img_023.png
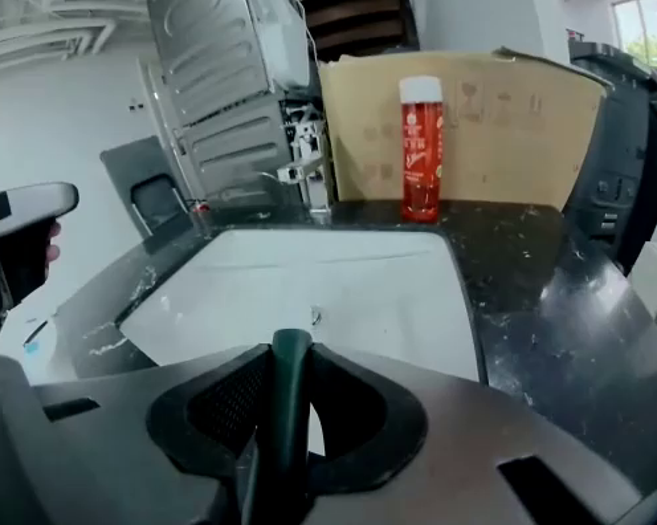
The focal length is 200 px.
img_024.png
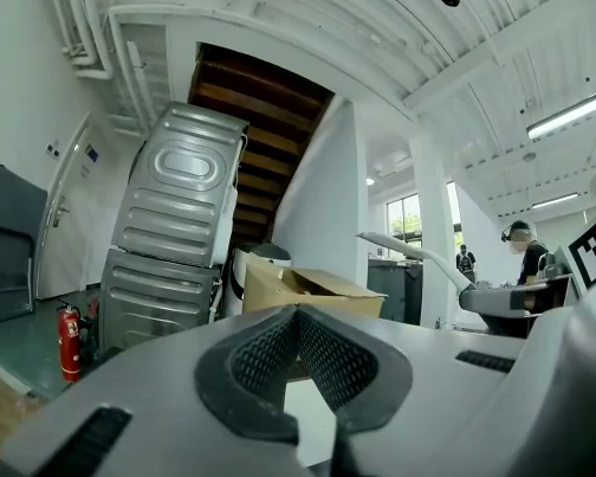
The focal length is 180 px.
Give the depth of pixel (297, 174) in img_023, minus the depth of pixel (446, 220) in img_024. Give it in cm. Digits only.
-104.7
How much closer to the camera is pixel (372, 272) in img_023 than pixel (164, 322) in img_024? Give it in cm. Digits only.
40.9
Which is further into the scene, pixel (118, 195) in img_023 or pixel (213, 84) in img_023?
pixel (118, 195) in img_023
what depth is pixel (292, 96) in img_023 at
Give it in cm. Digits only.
53.6
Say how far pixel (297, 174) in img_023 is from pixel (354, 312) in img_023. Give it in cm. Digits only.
19.5
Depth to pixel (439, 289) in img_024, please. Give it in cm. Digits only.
126.7
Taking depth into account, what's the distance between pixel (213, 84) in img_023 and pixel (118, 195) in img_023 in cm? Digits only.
152.1
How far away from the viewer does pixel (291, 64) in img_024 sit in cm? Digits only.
98.4
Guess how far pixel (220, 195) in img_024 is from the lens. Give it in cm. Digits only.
80.4
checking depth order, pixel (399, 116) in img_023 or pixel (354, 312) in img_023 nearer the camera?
pixel (354, 312) in img_023
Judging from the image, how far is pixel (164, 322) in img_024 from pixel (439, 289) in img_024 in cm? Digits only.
185.9
